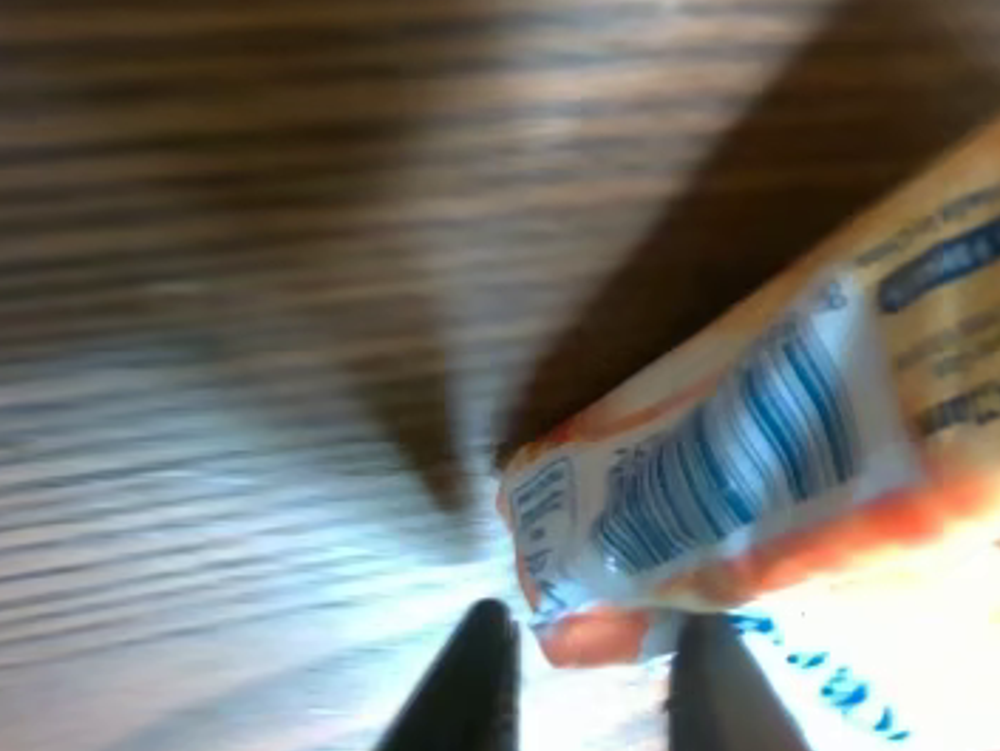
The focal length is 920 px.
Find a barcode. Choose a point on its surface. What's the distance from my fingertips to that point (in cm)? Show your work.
Where the fingertips would meet: pixel (574, 646), depth: about 9.5 cm
Barcode: pixel (760, 446), depth: about 7.7 cm
Ahead = object depth - fingertip depth = 7.7 - 9.5 = -1.8 cm
Right of the fingertips: about 1.6 cm
Down from the fingertips: about -2.3 cm
Distance = sqrt(ahead^2 + right^2 + down^2) = sqrt((-1.8)^2 + 1.6^2 + (-2.3)^2) = 3.3 cm
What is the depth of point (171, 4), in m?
0.060
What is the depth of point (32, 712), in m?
0.099
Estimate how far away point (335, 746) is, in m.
0.118
